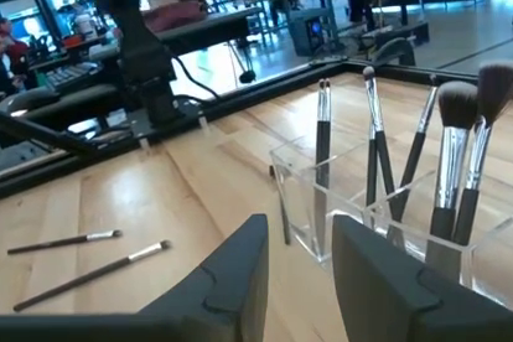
If this photo were rotated a quarter turn counterclockwise, would the slim makeup brush located at (503, 74) end up above or below the thin dark makeup brush located at (324, 94)?
[A] above
[B] below
Answer:
A
If a photographer sorted just the slim makeup brush located at (503, 74) and the thin dark makeup brush located at (324, 94) into near and far layers, would the slim makeup brush located at (503, 74) go in the background or the foreground?
[A] the foreground
[B] the background
Answer:
A
Does the left side of the frame lie nearer to the slim makeup brush located at (503, 74) than the right side does?
[A] no
[B] yes
Answer:
A
Suppose the slim makeup brush located at (503, 74) and the thin dark makeup brush located at (324, 94) were shifted, keeping their distances from the camera, so it looked straight through both. Which would be in front, the thin dark makeup brush located at (324, 94) or the slim makeup brush located at (503, 74)?
[A] the slim makeup brush
[B] the thin dark makeup brush
Answer:
A
